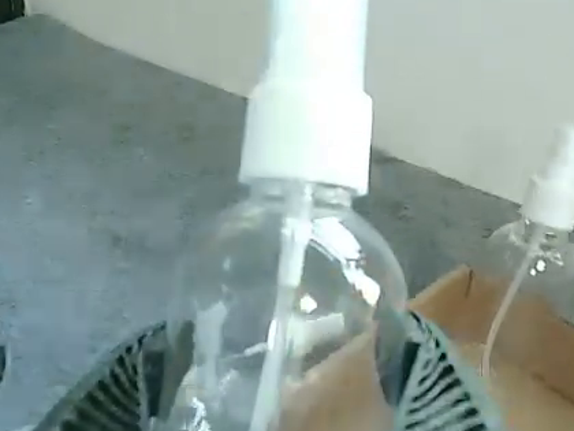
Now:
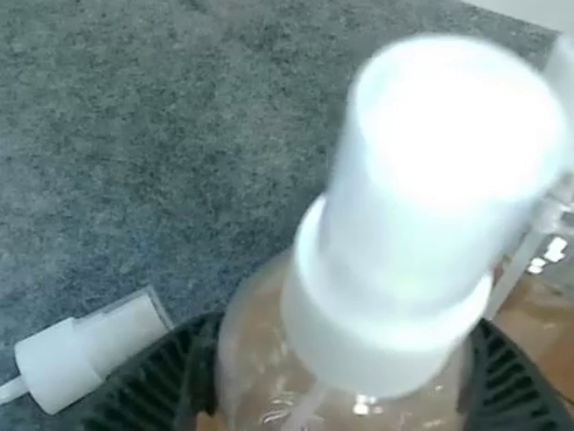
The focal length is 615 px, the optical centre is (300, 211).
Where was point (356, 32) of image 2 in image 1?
[445, 210]
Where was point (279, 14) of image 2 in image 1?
[400, 197]
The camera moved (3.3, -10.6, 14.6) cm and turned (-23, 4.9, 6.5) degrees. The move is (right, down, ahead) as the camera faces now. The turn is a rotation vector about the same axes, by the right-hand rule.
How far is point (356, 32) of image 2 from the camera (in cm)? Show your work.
Match in image 1: (445, 210)
Lens distortion: small
With the camera's turn undone = (445, 210) rotated by (23, -4.9, -6.5) degrees = (385, -64)
Disparity in y = -64 − 32 = -96 px
Pixels from centre = -64 − 211 = -275 px
Depth = (focal length × move down − pixels from centre × move ahead) / disparity = (615 × (-10.6) − (-275) × 14.6) / (-96) = (-6519 − (-4015)) / (-96) = -2504 / (-96) = 26.1 cm
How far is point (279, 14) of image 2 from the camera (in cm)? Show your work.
Match in image 1: (400, 197)
Lens distortion: small
With the camera's turn undone = (400, 197) rotated by (23, -4.9, -6.5) degrees = (336, -74)
Disparity in y = -74 − 14 = -88 px
Pixels from centre = -74 − 211 = -285 px
Depth = (focal length × move down − pixels from centre × move ahead) / disparity = (615 × (-10.6) − (-285) × 14.6) / (-88) = (-6519 − (-4161)) / (-88) = -2358 / (-88) = 26.8 cm
